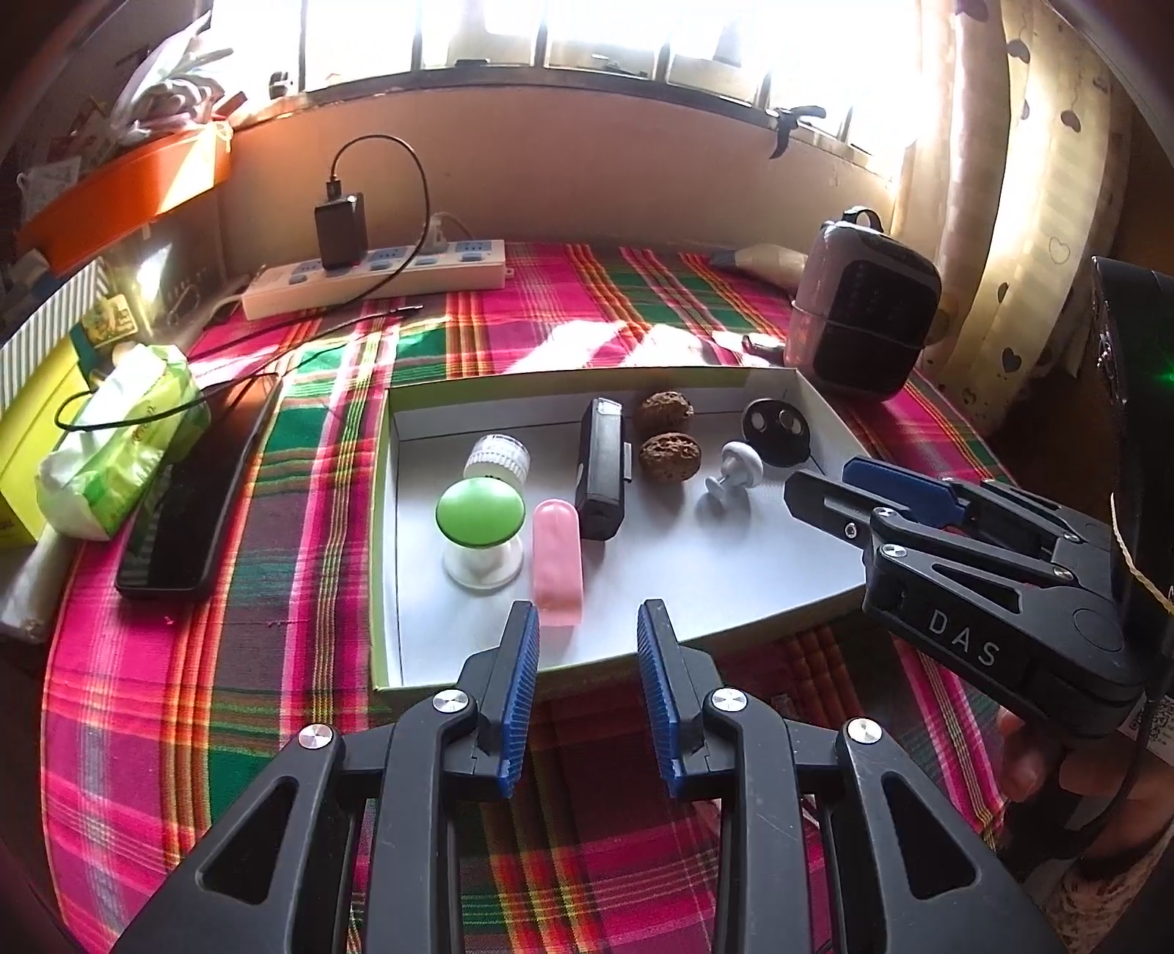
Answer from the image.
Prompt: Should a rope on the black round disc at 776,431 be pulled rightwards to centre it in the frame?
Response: no

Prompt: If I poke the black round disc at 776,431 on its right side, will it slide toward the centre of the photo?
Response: yes

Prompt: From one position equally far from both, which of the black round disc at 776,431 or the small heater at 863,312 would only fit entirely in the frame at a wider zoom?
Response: the small heater

